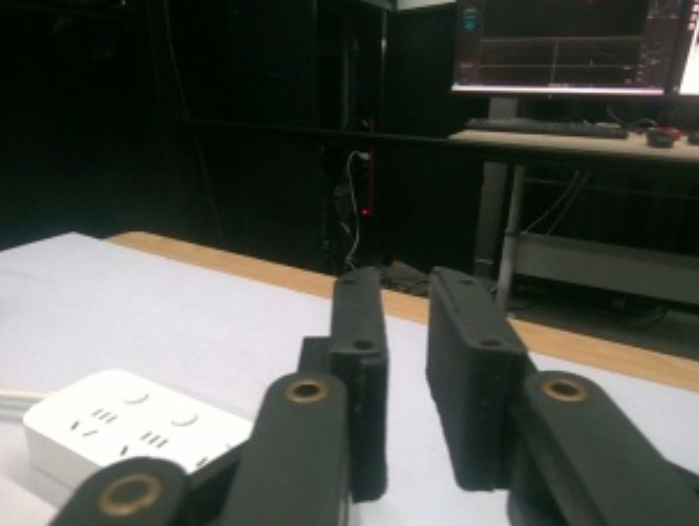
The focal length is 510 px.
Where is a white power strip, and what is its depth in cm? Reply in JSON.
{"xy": [116, 418], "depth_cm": 30.0}
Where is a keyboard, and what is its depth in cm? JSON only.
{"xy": [484, 123], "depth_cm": 153.7}
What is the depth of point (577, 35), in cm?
151.5
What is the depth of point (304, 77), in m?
1.717
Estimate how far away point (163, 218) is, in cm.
173.2
